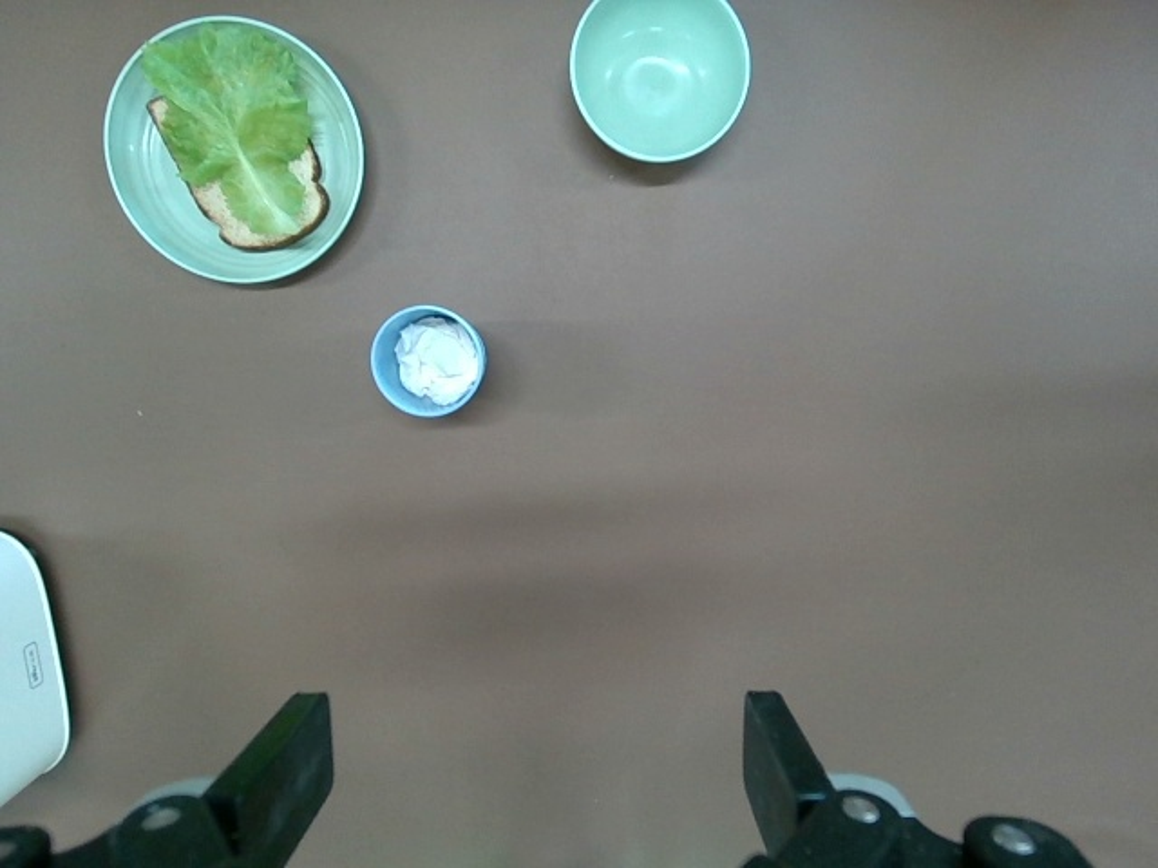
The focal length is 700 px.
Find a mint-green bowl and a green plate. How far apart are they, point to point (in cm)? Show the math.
Mint-green bowl: at (661, 67), depth ~ 55.6 cm
Green plate: at (154, 198), depth ~ 55.6 cm
Gap across the image ~ 41.8 cm
Depth gap = 55.6 - 55.6 = 0.0 cm
Total distance = sqrt(gap across the image**2 + depth gap**2) = sqrt(41.8**2 + 0.0**2) = 41.8 cm
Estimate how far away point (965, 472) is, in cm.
62.5
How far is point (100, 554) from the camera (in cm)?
61.3
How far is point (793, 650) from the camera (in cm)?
64.6
